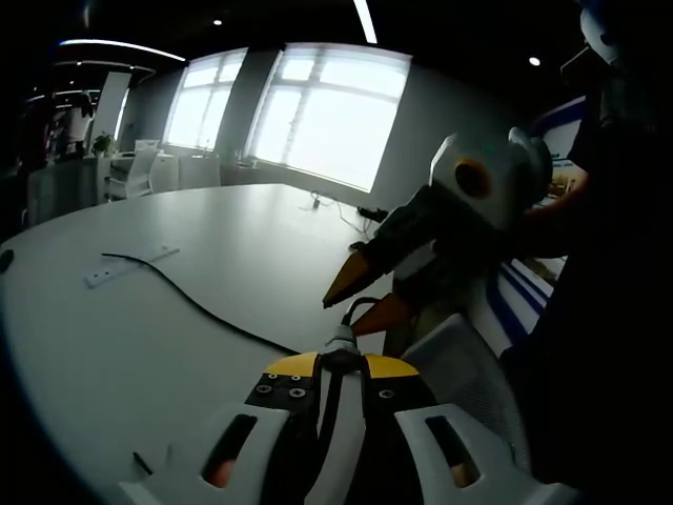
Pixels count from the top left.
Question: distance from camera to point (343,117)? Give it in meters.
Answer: 2.2m

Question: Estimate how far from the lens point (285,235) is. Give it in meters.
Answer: 0.9m

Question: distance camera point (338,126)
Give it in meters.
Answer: 2.3m

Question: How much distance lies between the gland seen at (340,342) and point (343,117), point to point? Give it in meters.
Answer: 2.7m

